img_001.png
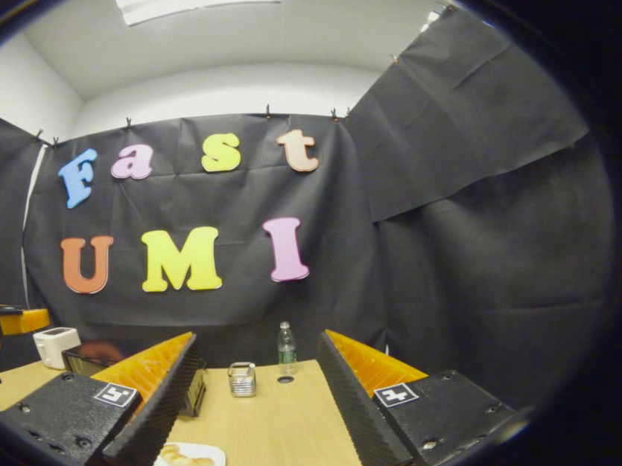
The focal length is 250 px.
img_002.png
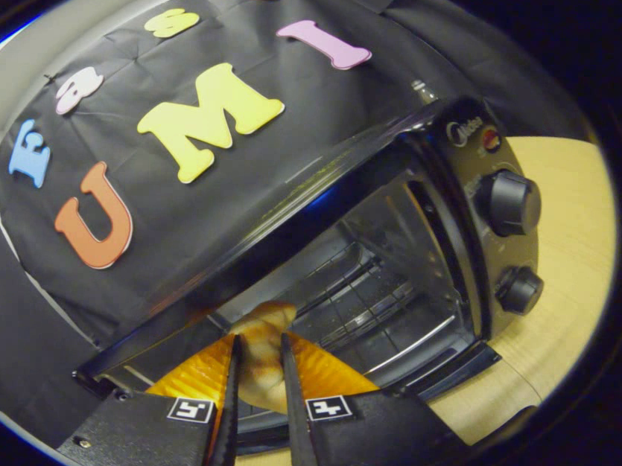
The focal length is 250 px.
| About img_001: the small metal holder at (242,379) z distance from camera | 561 mm |
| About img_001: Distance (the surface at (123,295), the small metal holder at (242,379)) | 674 mm |
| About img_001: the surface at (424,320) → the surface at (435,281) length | 177 mm |
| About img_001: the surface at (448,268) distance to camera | 717 mm |
